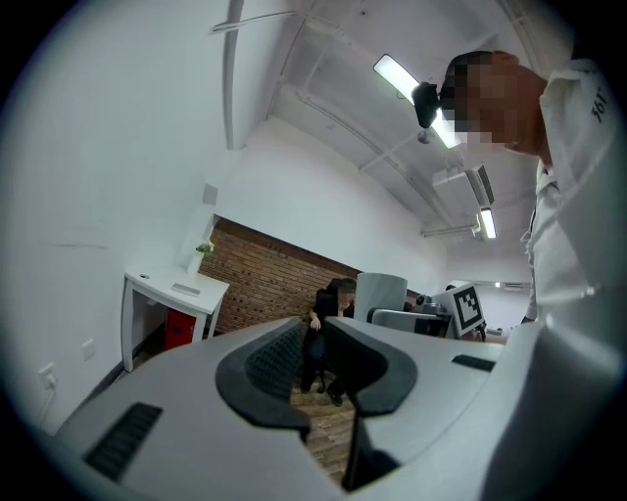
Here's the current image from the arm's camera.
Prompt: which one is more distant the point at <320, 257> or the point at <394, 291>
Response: point at <320, 257>

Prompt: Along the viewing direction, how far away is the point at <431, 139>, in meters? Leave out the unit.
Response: 1.17

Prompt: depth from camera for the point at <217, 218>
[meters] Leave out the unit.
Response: 1.52

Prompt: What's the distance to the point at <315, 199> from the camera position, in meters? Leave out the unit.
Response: 1.90

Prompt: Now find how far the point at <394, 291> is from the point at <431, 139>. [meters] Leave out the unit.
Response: 2.06

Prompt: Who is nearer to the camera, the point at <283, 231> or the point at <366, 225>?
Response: point at <283, 231>

